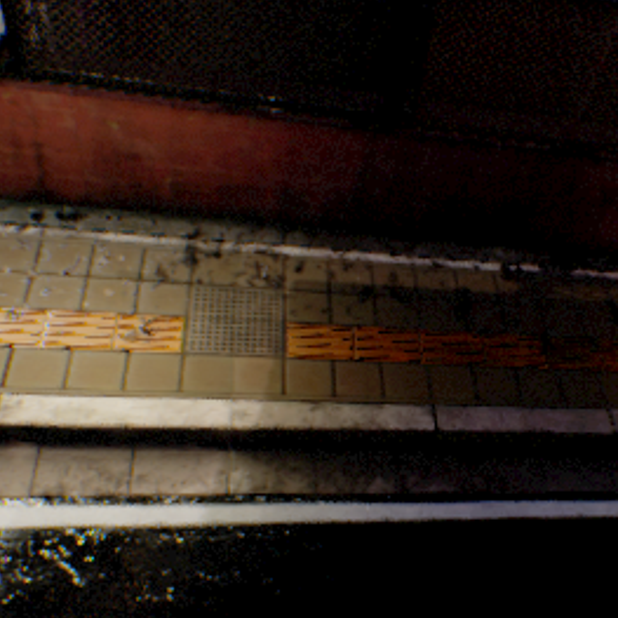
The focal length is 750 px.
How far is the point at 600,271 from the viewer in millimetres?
6448

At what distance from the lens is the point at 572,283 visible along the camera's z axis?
20.7 feet

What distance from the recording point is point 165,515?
4846 millimetres

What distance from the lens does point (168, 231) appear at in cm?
624

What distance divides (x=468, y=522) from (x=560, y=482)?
0.80 metres

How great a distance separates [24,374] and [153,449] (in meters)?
0.93

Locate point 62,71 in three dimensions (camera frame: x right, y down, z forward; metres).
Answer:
(-1.51, -1.49, 5.46)

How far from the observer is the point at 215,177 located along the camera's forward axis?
6.06 meters

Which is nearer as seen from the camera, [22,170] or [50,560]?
[50,560]

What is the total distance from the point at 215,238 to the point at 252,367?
1.30m

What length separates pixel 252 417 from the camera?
5.13 meters

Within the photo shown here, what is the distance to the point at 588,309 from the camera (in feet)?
20.1

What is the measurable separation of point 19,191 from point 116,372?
1.75 m

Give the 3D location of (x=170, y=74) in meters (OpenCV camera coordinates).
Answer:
(-0.85, -1.51, 5.41)

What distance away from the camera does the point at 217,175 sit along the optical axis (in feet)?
19.8

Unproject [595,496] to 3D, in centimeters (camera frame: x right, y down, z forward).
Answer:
(208, 137, 510)

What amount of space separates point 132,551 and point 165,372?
1.21m

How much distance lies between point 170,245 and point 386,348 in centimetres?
185

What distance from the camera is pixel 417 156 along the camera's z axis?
586 centimetres
